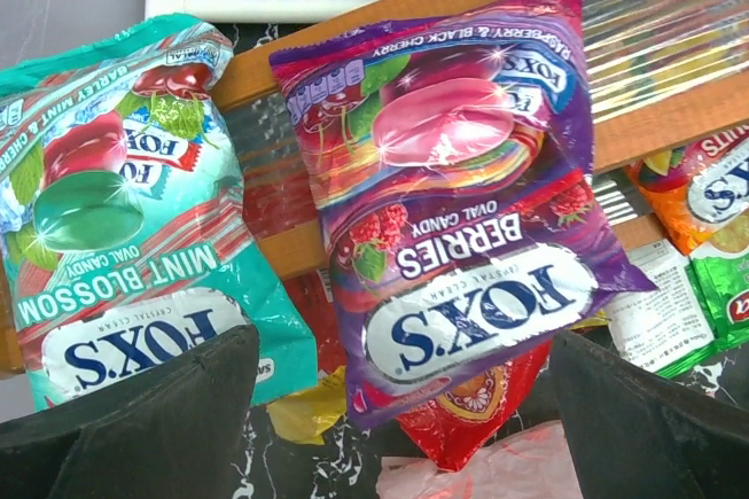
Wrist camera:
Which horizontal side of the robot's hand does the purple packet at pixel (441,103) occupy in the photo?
Right.
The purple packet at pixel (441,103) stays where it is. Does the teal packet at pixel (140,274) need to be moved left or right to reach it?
Right.
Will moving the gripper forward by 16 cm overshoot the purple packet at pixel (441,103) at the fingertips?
Yep.
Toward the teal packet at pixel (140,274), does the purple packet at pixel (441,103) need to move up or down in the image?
Down.
